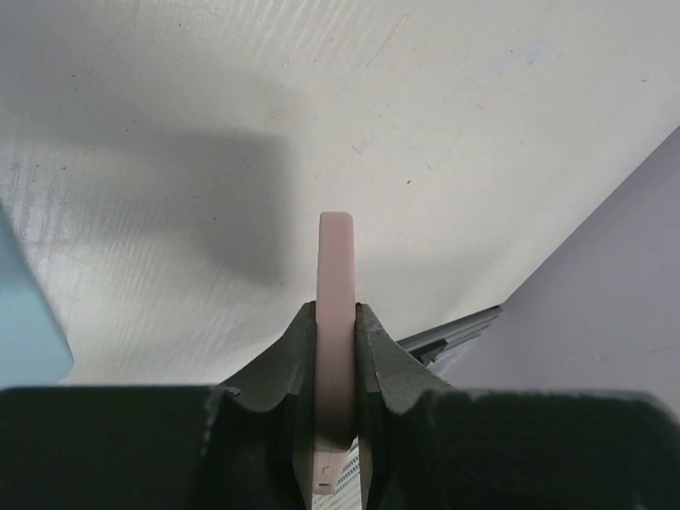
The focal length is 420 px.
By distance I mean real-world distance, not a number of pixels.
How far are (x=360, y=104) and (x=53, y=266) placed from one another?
0.130 m

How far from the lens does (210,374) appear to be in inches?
10.73

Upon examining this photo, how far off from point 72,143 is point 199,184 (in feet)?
0.145

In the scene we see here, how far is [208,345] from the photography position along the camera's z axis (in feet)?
0.804

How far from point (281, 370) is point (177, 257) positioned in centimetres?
11.0

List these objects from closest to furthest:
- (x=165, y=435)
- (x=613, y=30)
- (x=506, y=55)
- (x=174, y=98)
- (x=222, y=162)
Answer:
1. (x=165, y=435)
2. (x=174, y=98)
3. (x=222, y=162)
4. (x=506, y=55)
5. (x=613, y=30)

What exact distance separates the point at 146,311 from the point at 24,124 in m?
0.101

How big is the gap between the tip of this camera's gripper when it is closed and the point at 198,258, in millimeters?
74

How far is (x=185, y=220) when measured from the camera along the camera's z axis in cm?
16.3

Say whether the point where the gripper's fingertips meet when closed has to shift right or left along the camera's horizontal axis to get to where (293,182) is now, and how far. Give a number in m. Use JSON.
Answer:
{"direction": "left", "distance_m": 0.020}

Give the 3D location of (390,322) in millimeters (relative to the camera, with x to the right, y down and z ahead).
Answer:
(48, 62, 424)

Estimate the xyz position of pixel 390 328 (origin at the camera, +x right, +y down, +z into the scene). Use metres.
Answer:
(0.050, 0.071, 0.443)

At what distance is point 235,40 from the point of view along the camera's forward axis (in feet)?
0.405

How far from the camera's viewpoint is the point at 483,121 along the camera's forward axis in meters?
0.243

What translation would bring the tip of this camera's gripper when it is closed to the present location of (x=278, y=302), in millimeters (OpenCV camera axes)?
(-38, 8, 107)

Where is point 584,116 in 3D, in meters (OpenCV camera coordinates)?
(0.193, -0.116, 0.330)

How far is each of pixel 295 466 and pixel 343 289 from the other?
66mm

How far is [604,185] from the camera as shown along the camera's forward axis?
549 millimetres

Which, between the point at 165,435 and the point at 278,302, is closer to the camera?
the point at 165,435

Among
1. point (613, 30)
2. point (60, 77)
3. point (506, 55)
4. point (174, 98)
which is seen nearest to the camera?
point (60, 77)

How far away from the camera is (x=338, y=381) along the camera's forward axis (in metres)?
0.113

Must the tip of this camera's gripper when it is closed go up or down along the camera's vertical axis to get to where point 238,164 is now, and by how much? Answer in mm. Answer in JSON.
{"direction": "up", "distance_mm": 54}

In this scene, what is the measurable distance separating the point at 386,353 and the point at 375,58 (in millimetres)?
118

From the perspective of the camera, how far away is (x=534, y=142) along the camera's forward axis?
0.310 m

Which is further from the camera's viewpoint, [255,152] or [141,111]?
[255,152]

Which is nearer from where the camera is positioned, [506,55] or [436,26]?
[436,26]

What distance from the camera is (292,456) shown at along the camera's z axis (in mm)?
62
